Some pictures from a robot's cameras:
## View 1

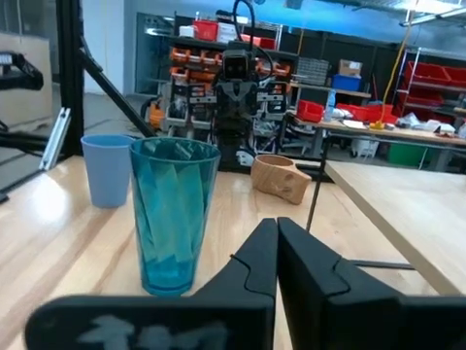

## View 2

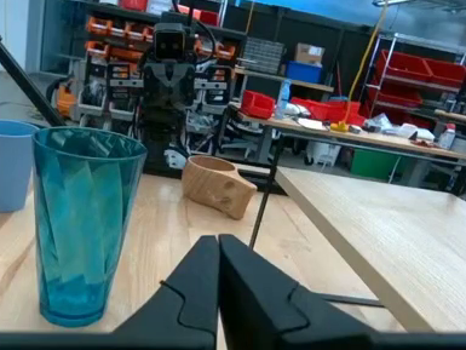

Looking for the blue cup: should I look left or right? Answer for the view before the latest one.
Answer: Left
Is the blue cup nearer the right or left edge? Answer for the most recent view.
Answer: Left
